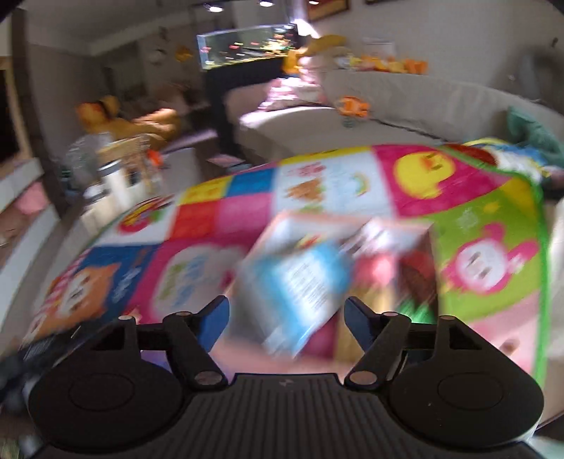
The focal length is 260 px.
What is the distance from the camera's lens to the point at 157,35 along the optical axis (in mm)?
3526

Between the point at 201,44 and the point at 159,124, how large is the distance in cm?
83.2

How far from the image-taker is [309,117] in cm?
138.4

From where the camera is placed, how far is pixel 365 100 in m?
1.317

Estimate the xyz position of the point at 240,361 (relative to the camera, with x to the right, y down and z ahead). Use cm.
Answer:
(-3.7, 10.0, 19.5)

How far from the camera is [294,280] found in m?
0.216

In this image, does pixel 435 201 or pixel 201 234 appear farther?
pixel 201 234

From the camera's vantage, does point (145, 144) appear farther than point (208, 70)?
No

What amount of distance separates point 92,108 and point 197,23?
3557 mm

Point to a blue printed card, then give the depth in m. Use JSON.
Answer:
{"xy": [310, 278], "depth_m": 0.219}

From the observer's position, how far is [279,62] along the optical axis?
1974 millimetres

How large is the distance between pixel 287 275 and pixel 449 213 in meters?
0.292

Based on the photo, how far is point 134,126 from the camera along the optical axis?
72.10 inches

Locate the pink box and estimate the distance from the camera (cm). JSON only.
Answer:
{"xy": [398, 226], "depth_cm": 28.9}

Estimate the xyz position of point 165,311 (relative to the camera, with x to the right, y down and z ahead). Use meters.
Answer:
(-0.157, 0.094, 0.306)

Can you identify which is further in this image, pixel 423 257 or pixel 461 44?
pixel 461 44

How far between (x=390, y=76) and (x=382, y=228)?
47.57 inches

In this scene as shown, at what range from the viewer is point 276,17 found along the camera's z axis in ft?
7.354

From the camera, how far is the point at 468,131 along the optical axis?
2.533 feet
